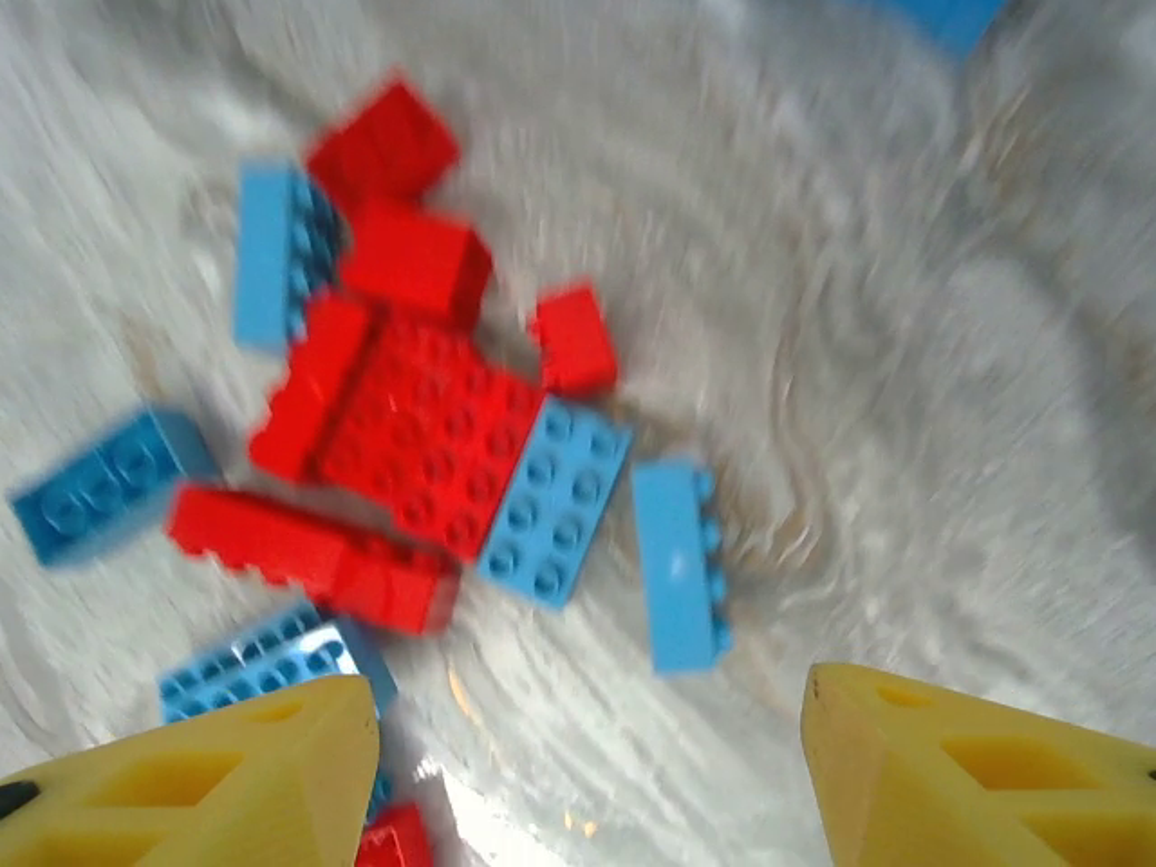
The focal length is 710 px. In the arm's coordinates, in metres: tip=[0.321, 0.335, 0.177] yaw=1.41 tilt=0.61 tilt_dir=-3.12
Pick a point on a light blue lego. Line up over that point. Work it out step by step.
Light blue lego: pixel (680, 540)
Spot straight below the gripper: (641, 606)
Gap right in the picture ≈ 0.014 m
Gap up in the picture ≈ 0.022 m
Picture right, in the arm's axes = (cos(yaw), sin(yaw)) = (cos(1.41), sin(1.41)) = (0.160, 0.987)
Picture up, in the arm's axes = (-sin(yaw), cos(yaw)) = (-0.987, 0.160)
Move = gap right × picture right + gap up × picture up = 0.014 × (0.160, 0.987) + 0.022 × (-0.987, 0.160) = (-0.019, 0.017) m
Goal = tip + move = (0.321, 0.335) + (-0.019, 0.017) = (0.302, 0.352) m
Distance to move = √((-0.019)² + 0.017²) = 0.025 m
Already lined up (within 0.02 m)? 0.025 ≥ 0.02, so no
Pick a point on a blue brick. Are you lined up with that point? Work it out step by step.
Blue brick: pixel (295, 649)
Spot straight below the gripper: (641, 606)
Gap right in the picture ≈ -0.103 m
Gap up in the picture ≈ -0.009 m
Picture right, in the arm's axes = (cos(yaw), sin(yaw)) = (cos(1.41), sin(1.41)) = (0.160, 0.987)
Picture up, in the arm's axes = (-sin(yaw), cos(yaw)) = (-0.987, 0.160)
Move = gap right × picture right + gap up × picture up = -0.103 × (0.160, 0.987) + (-0.009) × (-0.987, 0.160) = (-0.008, -0.103) m
Goal = tip + move = (0.321, 0.335) + (-0.008, -0.103) = (0.313, 0.232) m
Distance to move = √((-0.008)² + (-0.103)²) = 0.103 m
Lined up (within 0.02 m)? 0.103 ≥ 0.02, so no
